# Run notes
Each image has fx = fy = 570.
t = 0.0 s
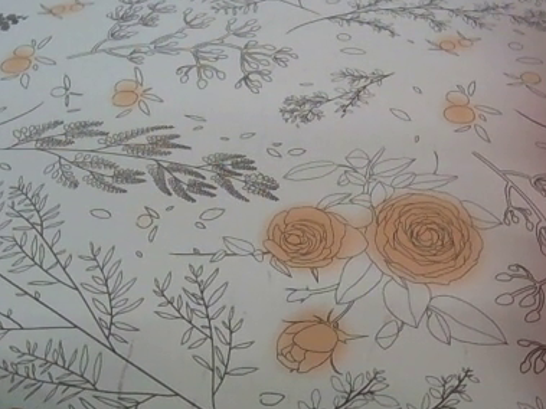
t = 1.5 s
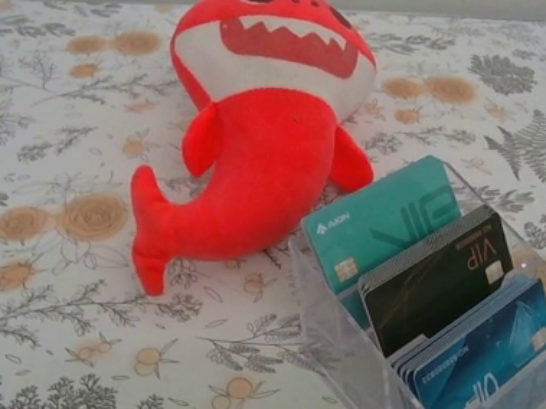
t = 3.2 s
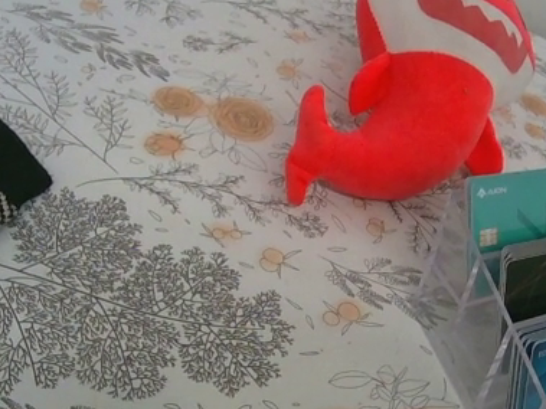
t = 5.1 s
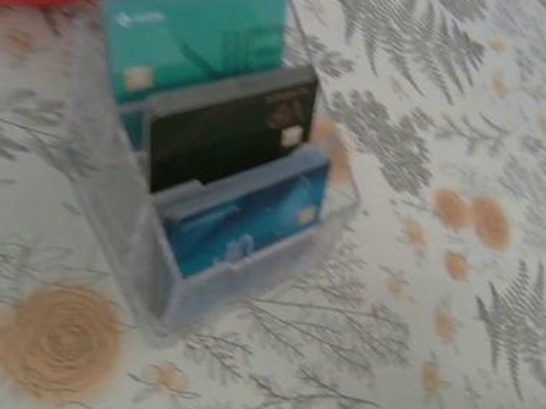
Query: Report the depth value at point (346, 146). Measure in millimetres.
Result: Roughly 341 mm
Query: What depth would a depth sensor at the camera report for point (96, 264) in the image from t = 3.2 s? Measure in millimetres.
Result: Roughly 268 mm
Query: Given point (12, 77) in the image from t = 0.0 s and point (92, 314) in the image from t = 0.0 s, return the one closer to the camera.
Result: Point (92, 314) in the image from t = 0.0 s
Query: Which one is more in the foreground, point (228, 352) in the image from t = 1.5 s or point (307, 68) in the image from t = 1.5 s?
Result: Point (228, 352) in the image from t = 1.5 s
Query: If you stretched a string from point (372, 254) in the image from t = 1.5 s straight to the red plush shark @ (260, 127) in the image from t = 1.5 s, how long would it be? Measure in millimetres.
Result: Roughly 98 mm
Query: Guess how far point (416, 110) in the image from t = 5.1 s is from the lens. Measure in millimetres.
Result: Roughly 389 mm
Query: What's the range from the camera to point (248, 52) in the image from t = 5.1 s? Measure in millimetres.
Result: Roughly 250 mm
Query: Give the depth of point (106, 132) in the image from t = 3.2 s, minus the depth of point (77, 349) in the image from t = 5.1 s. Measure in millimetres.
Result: 99 mm
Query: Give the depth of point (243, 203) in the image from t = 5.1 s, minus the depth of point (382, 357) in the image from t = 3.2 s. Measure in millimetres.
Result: -41 mm
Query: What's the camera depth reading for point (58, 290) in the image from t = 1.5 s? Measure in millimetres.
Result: Roughly 306 mm
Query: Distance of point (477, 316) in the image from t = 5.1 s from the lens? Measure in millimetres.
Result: Roughly 353 mm
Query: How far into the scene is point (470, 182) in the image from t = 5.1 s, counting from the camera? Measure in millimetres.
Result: Roughly 395 mm
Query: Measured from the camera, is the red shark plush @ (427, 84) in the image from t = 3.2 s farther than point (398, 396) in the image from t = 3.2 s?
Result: Yes
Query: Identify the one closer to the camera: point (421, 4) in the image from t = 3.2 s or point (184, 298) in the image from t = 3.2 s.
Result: Point (184, 298) in the image from t = 3.2 s
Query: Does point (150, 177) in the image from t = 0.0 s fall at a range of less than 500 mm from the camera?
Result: Yes
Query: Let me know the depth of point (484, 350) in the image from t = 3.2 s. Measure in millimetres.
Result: Roughly 250 mm
